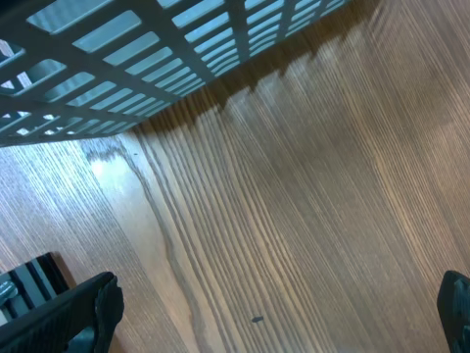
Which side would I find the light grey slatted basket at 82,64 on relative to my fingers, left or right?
left

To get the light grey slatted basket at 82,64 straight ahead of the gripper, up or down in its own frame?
up

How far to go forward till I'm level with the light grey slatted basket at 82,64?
approx. 0.074 meters

